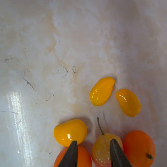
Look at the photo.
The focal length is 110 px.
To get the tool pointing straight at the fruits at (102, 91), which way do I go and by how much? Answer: 1.2 cm right, then 2.2 cm up
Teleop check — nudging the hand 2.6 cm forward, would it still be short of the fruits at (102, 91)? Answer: Yes
